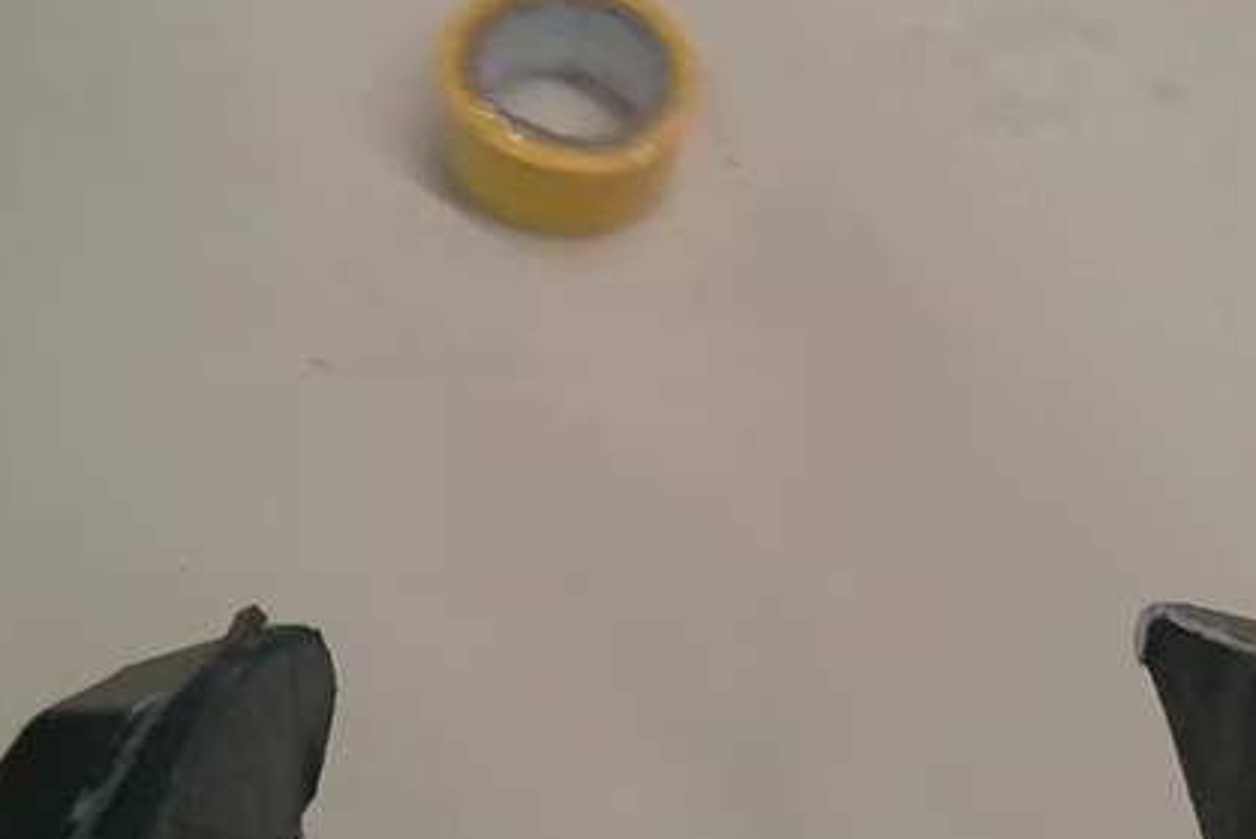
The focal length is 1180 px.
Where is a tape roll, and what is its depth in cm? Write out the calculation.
Pixel: (584, 34)
Edge pixels: (446, 102), (689, 102)
Span in the image = 689 - 446 = 243 px
True span ≈ 4.3 cm
Distance = focal length · true span / span in the image = 1180 · 4.3 / 243 = 20.9 cm
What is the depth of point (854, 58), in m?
0.241
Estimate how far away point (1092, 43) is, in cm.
25.3
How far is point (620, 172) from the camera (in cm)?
20.6
